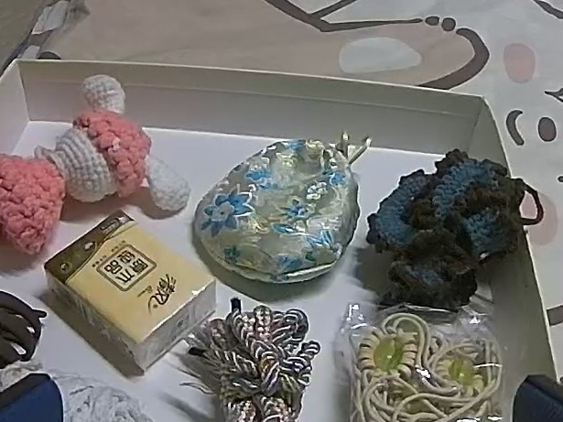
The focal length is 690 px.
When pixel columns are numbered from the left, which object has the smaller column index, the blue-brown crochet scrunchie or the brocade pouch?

The brocade pouch.

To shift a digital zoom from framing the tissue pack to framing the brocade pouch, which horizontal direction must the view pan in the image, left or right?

Right.

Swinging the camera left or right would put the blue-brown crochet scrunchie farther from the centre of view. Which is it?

Left.

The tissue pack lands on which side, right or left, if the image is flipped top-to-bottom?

Left.

